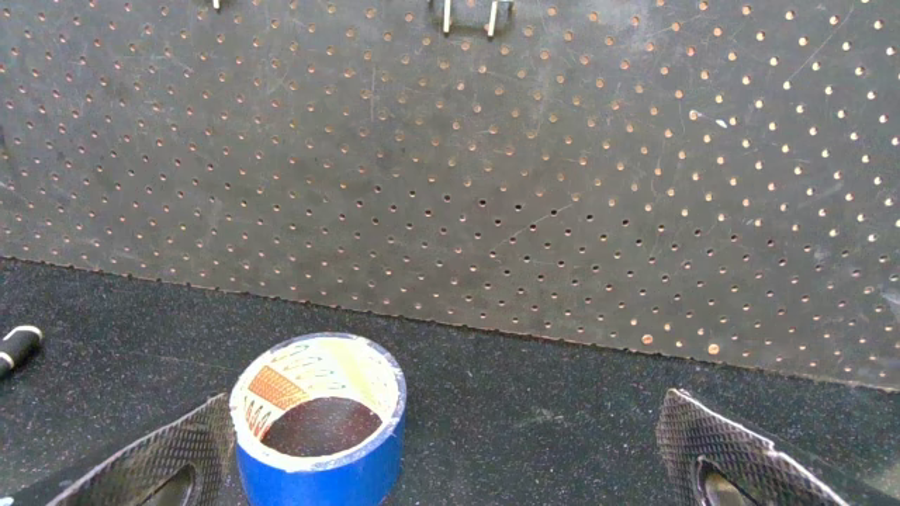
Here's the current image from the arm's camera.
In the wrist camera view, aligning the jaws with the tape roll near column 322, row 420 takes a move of 8.1 cm to the left and 15.4 cm down.
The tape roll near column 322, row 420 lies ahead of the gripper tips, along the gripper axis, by 13.1 cm.
